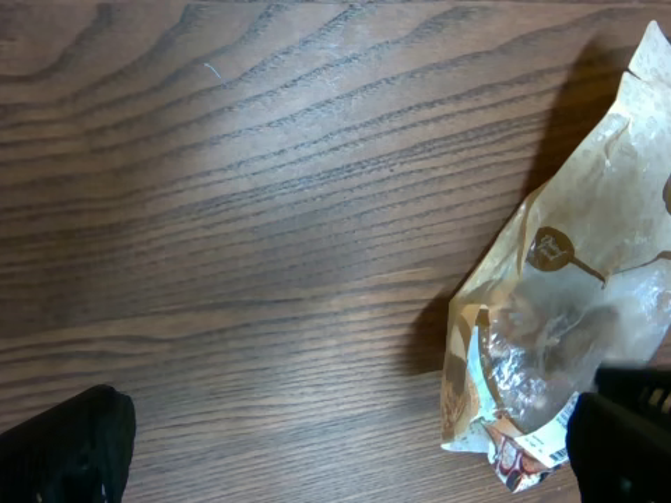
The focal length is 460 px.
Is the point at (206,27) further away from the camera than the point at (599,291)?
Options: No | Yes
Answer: No
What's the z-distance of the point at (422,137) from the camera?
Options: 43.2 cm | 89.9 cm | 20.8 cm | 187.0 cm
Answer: 20.8 cm
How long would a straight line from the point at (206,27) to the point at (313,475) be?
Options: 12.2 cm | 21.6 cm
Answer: 21.6 cm
